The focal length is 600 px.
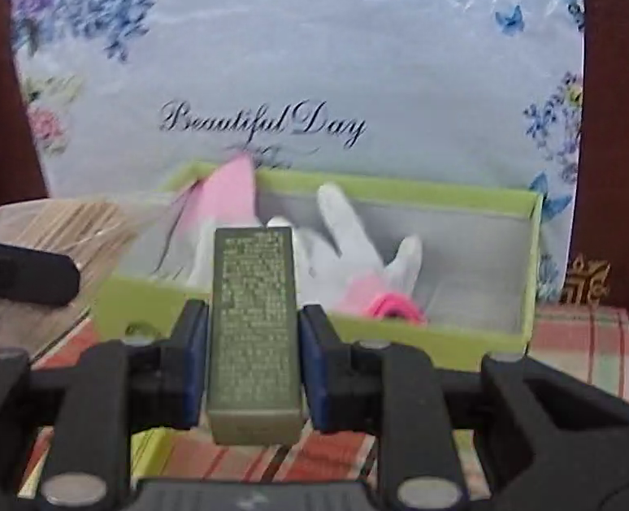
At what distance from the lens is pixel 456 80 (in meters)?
0.383

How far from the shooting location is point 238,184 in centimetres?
45.3

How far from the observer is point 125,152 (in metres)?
0.504

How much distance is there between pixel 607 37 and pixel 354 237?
0.220 m

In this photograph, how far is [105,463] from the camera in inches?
2.51

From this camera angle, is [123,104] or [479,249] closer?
[479,249]

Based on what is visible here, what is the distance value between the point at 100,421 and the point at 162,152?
1.456 feet

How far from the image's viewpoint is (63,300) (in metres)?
0.159

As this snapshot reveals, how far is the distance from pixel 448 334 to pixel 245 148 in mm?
247

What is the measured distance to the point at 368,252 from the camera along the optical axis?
41.7 centimetres

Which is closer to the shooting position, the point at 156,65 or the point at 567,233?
the point at 567,233

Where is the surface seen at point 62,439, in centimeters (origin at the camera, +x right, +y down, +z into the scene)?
(-3.0, 2.3, 6.7)

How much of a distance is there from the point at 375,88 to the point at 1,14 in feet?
1.194

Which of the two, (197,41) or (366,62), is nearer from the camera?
(366,62)

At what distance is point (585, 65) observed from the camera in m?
0.350

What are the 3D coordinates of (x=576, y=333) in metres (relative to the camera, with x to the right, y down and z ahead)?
(0.185, 0.059, 0.398)

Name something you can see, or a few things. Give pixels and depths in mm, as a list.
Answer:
- small olive-green carton [253, 335]: 122 mm

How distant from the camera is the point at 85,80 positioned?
0.478m
